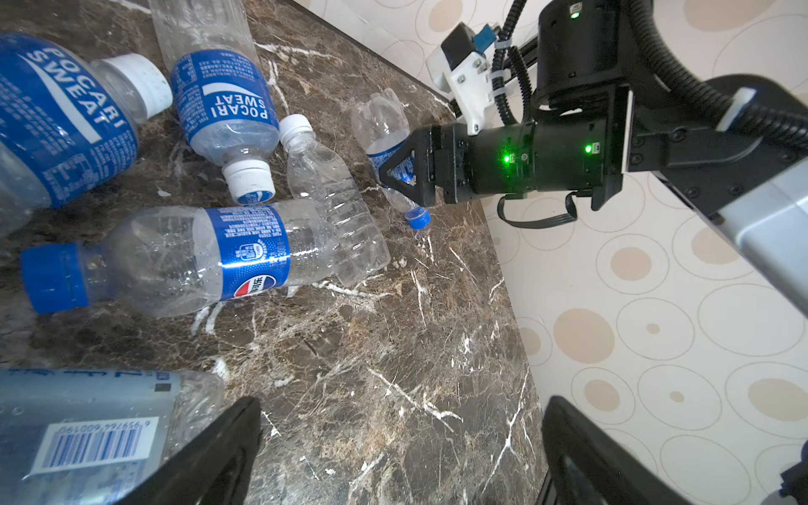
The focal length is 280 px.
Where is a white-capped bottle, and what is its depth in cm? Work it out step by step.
Location: (318, 176)
Opposite edges: (285, 117), (370, 274)
Size in pixels = √((370 - 285)² + (274 - 117)²) = 179 px
True size ≈ 15.6 cm
Distance from the camera = focal length × true size / size in pixels = 280 × 15.6 / 179 = 24.4 cm
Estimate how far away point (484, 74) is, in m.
0.258
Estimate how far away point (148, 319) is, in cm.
17.5
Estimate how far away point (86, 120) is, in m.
0.133
